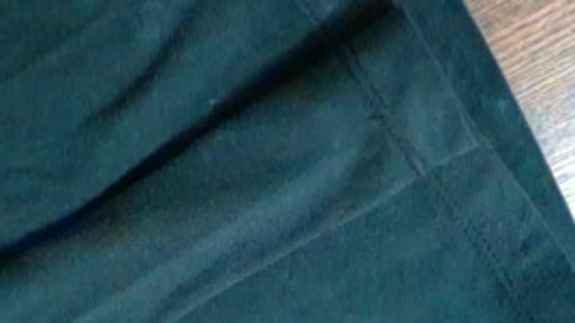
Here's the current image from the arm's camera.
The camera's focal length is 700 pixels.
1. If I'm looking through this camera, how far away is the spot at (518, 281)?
The estimated depth of the spot at (518, 281) from the camera is 251 mm.
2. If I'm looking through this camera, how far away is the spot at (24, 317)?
The estimated depth of the spot at (24, 317) from the camera is 266 mm.
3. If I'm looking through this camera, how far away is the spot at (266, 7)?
The estimated depth of the spot at (266, 7) from the camera is 235 mm.
